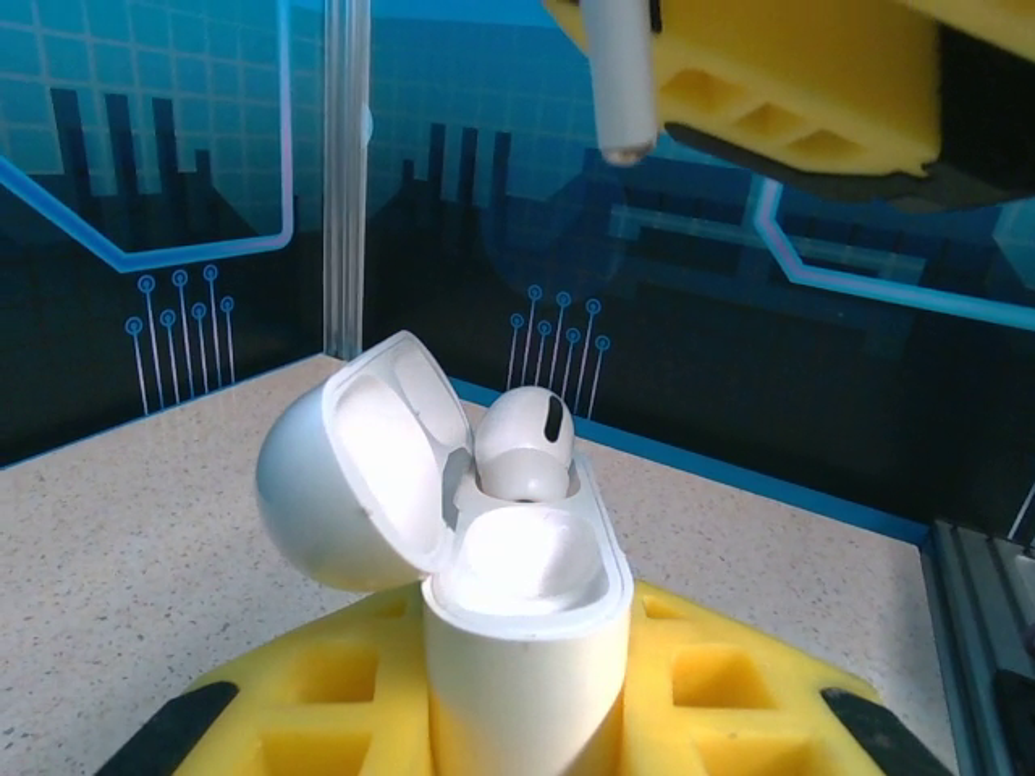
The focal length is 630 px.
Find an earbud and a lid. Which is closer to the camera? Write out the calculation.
Earbud: pixel (526, 432), depth: about 8.7 cm
Lid: pixel (353, 424), depth: about 6.4 cm
Compare the depths: 6.4 < 8.7
Closer: lid
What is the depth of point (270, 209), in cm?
72.5
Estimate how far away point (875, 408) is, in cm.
60.9
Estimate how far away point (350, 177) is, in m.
0.782
